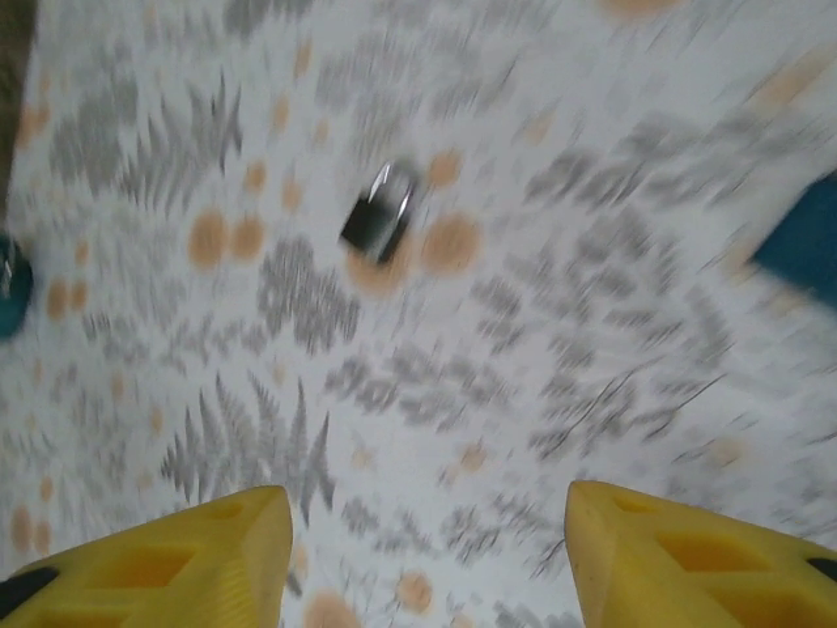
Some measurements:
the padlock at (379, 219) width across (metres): 0.03
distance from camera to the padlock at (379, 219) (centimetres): 25
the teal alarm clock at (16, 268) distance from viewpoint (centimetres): 46
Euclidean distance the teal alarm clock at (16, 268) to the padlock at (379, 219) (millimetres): 411
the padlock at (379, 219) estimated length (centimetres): 5
